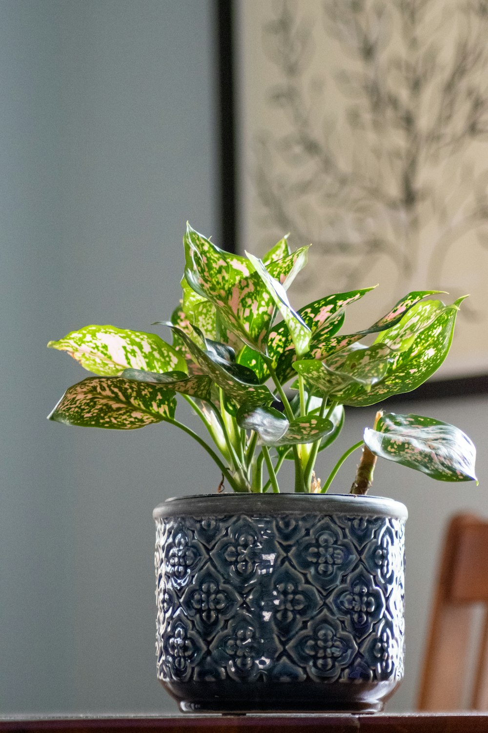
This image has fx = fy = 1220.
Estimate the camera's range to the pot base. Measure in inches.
28.2 inches

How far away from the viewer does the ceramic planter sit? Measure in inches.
28.4 inches

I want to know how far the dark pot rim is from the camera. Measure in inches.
28.9 inches

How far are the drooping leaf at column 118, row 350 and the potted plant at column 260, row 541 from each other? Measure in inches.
6.8 inches

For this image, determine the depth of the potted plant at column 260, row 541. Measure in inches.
28.8 inches

